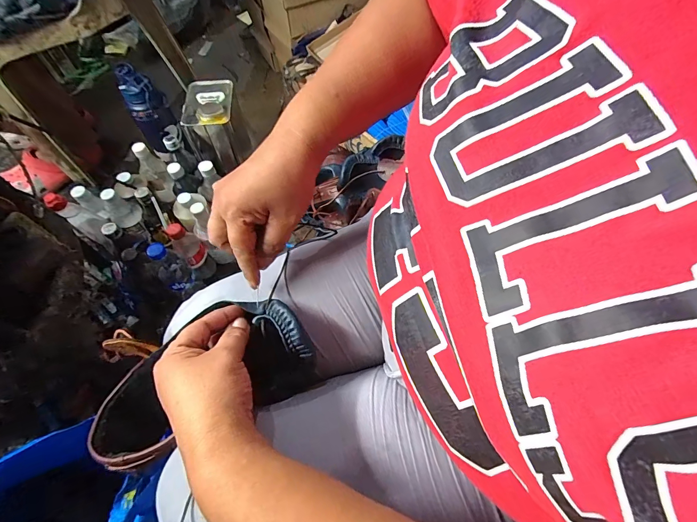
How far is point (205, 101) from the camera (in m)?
0.802
